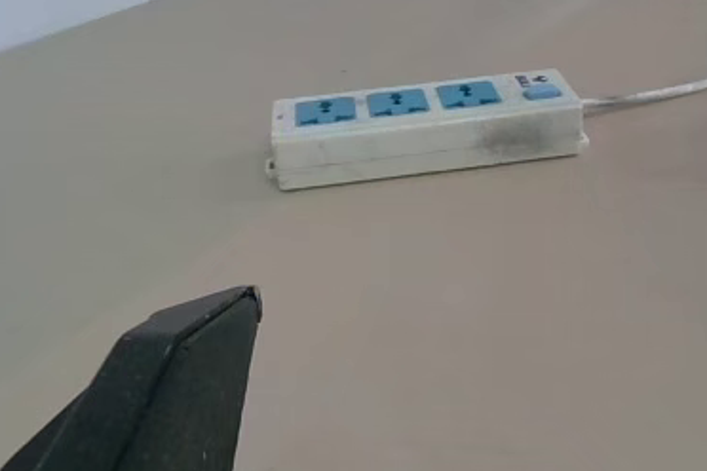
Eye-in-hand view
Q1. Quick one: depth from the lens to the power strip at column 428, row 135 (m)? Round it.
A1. 0.39 meters

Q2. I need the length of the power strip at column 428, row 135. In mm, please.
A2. 166 millimeters

